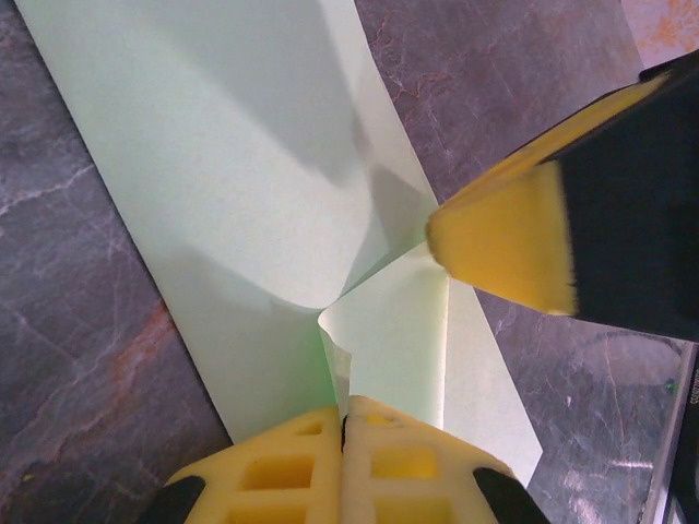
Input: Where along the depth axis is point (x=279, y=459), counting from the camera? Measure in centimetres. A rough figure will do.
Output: About 7 cm.
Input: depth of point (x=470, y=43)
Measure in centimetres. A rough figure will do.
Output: About 20 cm.
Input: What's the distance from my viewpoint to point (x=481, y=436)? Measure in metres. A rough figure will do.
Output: About 0.14 m.
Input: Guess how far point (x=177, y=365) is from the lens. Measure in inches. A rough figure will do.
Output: About 3 in.
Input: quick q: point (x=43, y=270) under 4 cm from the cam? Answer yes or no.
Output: No.
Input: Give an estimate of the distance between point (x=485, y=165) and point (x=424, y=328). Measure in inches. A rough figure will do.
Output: About 3 in.
